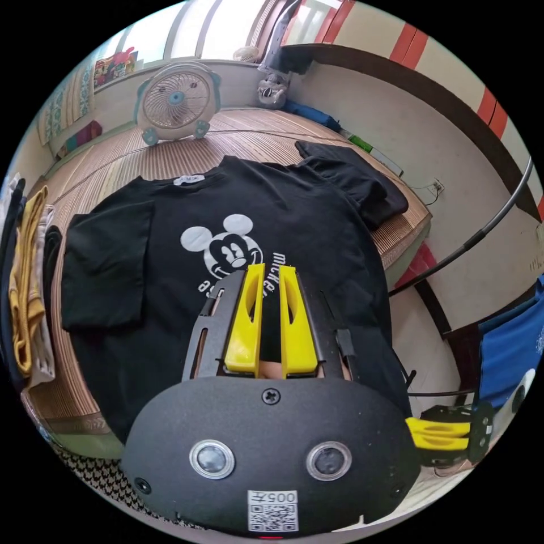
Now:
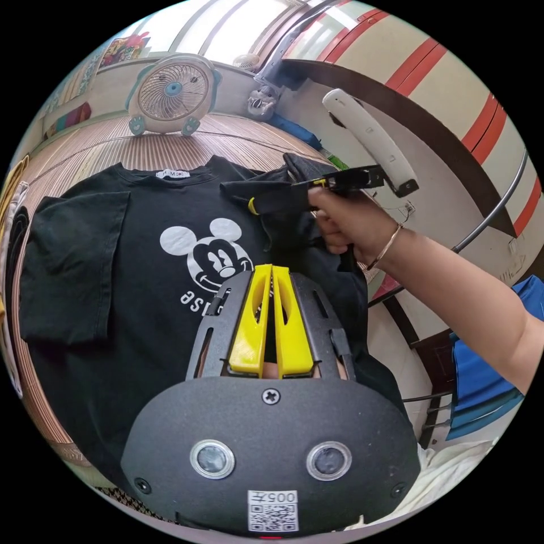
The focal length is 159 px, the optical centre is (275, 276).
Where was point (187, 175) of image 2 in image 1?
[202, 178]
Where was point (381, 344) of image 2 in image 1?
[412, 332]
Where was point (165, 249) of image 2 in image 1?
[185, 247]
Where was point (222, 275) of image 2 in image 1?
[234, 265]
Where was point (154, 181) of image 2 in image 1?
[172, 188]
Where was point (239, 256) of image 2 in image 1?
[250, 248]
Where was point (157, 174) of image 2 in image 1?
[175, 182]
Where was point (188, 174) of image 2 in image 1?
[203, 177]
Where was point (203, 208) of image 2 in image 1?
[217, 207]
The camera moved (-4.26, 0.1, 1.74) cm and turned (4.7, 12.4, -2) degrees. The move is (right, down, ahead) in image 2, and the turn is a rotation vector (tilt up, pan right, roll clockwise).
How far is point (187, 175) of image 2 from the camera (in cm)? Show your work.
Match in image 1: (202, 178)
Lens distortion: too large to triangulate
Depth ~ 25.9 cm
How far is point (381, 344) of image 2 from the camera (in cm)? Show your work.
Match in image 1: (412, 332)
Lens distortion: too large to triangulate
Depth ~ 112.5 cm
